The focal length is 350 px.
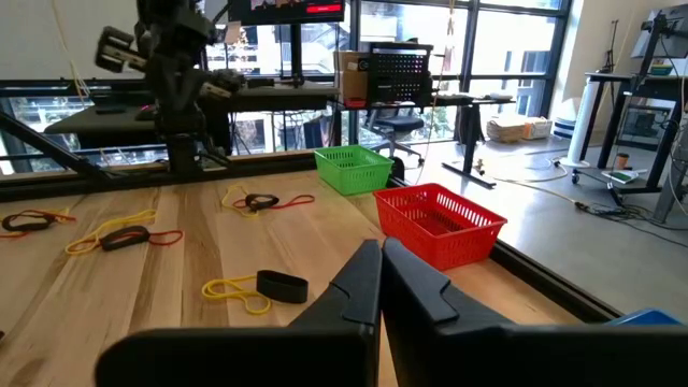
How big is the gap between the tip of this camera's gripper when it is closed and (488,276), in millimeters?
343

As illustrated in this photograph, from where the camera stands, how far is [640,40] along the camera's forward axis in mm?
4822

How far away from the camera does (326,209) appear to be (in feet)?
1.92

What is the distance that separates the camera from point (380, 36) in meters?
3.93

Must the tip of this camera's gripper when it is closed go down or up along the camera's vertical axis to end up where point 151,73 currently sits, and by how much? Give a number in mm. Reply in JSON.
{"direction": "up", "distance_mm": 181}

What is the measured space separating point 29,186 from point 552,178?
3705 millimetres

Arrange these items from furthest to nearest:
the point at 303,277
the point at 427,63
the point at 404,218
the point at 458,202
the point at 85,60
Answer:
the point at 85,60
the point at 427,63
the point at 458,202
the point at 404,218
the point at 303,277

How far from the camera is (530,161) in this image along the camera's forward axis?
12.694ft

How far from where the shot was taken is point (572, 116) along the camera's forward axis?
4747 mm

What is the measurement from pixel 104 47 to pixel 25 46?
9.714 feet

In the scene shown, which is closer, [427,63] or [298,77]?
[298,77]

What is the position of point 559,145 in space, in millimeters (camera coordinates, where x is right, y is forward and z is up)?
(2753, 4568, 639)

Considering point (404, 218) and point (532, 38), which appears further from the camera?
point (532, 38)

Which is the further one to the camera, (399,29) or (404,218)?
(399,29)

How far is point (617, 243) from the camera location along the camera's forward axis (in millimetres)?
2186

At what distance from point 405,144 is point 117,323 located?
3.63 metres

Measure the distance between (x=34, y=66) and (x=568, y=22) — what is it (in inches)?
230.70

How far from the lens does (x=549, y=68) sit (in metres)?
4.88

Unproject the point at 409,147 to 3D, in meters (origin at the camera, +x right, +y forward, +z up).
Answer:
(0.632, 3.780, 0.501)

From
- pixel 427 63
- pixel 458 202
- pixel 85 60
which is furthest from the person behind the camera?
pixel 85 60

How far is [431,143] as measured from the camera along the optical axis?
4067 mm

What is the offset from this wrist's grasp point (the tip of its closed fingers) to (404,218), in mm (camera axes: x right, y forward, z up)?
(56, 322, -12)

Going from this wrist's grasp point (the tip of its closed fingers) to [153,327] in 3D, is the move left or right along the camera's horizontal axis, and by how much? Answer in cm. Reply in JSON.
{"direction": "left", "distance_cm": 19.5}

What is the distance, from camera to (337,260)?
43.6 centimetres

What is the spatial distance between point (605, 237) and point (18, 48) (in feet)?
13.92

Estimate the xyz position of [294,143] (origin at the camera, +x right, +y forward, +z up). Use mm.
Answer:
(-571, 3526, 511)

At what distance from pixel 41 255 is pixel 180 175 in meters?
0.28
